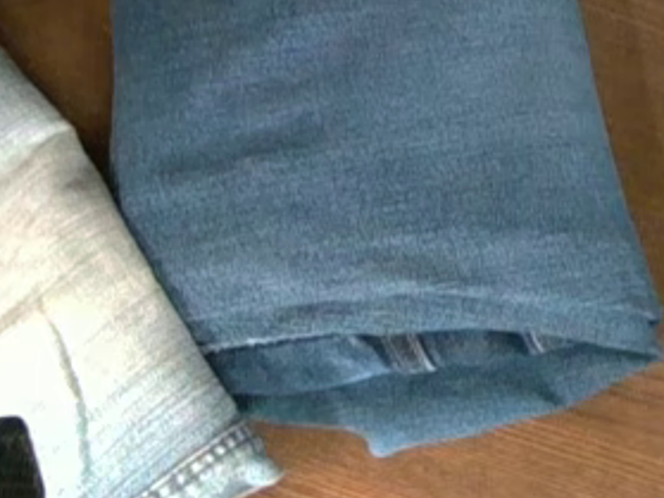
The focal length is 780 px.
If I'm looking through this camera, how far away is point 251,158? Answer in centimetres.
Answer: 27.7 centimetres
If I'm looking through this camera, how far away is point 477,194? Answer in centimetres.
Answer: 26.6 centimetres
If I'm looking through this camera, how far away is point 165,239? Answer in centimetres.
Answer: 27.9 centimetres
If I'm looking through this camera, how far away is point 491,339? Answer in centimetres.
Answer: 28.1 centimetres
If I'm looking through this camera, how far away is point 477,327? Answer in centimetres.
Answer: 26.6 centimetres
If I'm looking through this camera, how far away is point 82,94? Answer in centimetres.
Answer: 34.6 centimetres
